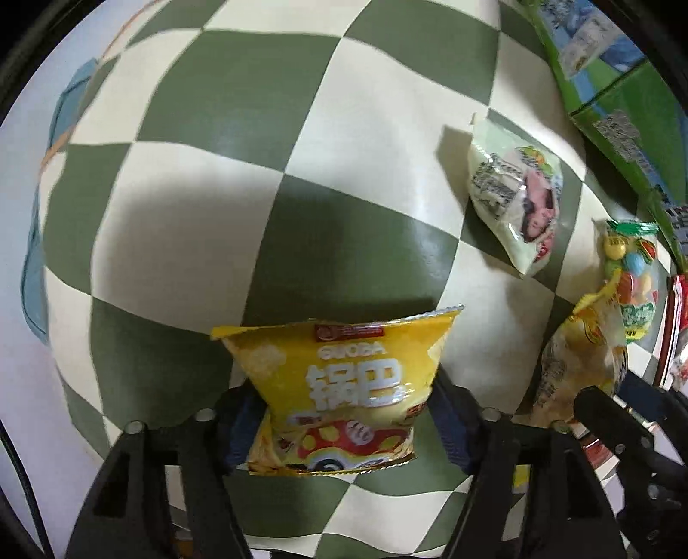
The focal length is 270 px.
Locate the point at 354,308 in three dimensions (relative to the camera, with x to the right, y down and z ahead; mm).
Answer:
(3, 6, 102)

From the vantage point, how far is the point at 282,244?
0.096 metres

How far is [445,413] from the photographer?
0.079m

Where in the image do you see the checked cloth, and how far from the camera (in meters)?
(267,142), 0.088 meters

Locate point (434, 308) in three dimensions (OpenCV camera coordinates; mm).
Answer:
(36, 6, 104)

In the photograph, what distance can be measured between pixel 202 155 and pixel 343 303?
85 millimetres

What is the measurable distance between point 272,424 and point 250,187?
3.53 inches

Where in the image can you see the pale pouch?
(516, 193)

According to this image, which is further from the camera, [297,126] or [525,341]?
[525,341]

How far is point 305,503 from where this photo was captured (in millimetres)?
122

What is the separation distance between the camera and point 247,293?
9.8 cm

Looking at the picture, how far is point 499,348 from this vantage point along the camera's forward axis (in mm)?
110

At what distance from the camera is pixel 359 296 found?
3.99 inches

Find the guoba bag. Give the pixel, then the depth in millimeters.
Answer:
(339, 387), 83 millimeters

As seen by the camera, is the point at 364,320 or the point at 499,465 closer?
the point at 499,465

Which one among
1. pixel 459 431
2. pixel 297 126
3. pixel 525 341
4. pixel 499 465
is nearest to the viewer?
pixel 499 465

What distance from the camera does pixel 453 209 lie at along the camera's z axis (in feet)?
0.322

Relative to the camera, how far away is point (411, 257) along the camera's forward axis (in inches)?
3.93

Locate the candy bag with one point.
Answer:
(632, 275)

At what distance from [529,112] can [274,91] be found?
0.433ft

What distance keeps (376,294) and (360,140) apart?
0.062 metres
